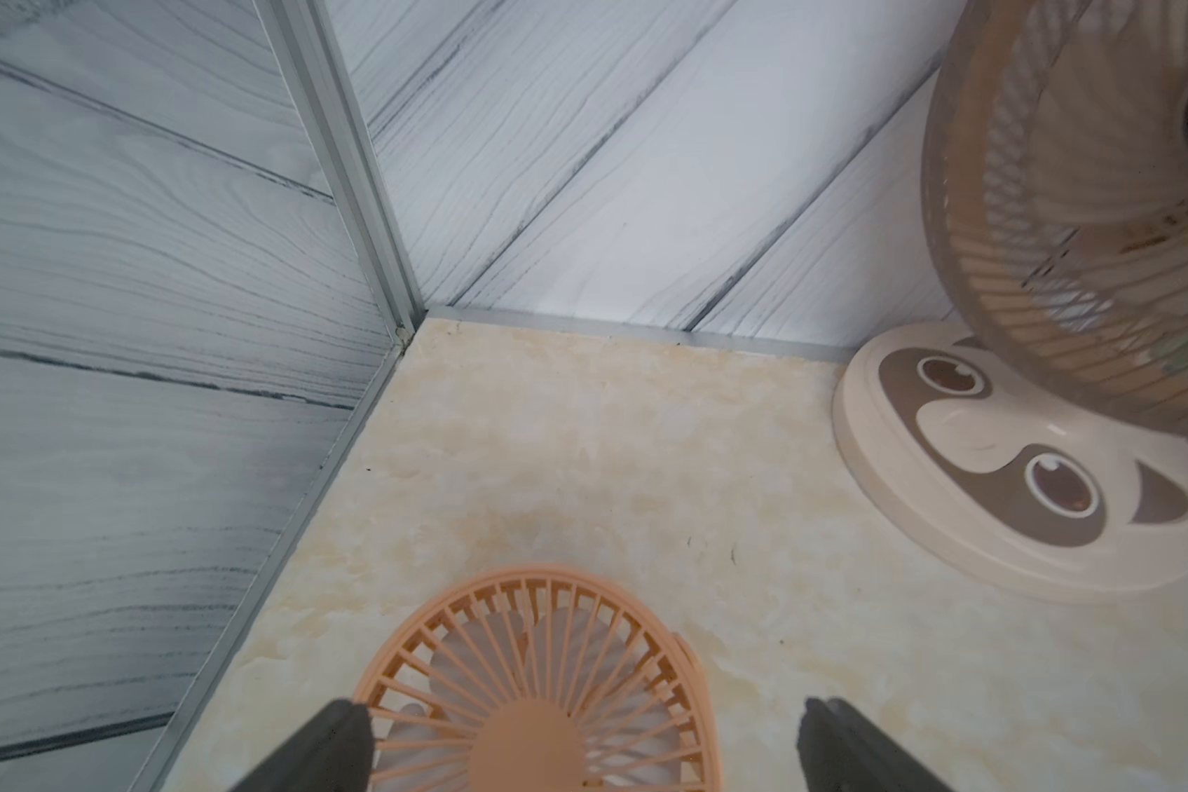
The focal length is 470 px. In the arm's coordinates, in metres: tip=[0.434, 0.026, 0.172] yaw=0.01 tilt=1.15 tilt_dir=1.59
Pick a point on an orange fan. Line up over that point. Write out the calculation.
Orange fan: at (537, 654)
Spot straight below the gripper: (564, 745)
Offset right in the picture ~ -0.010 m
Offset up in the picture ~ 0.026 m
Picture right, in the arm's axes = (cos(yaw), sin(yaw)) = (cos(0.01), sin(0.01)) = (1.000, 0.010)
Picture up, in the arm's axes = (-sin(yaw), cos(yaw)) = (-0.010, 1.000)
Move = offset right * picture right + offset up * picture up = -0.010 * (1.000, 0.010) + 0.026 * (-0.010, 1.000) = (-0.010, 0.026) m
Target = tip + move = (0.434, 0.026) + (-0.010, 0.026) = (0.424, 0.052) m
Length of the move = sqrt((-0.010)**2 + 0.026**2) = 0.028 m
Lined up before the move (within 0.02 m)? 0.028 >= 0.02, so no
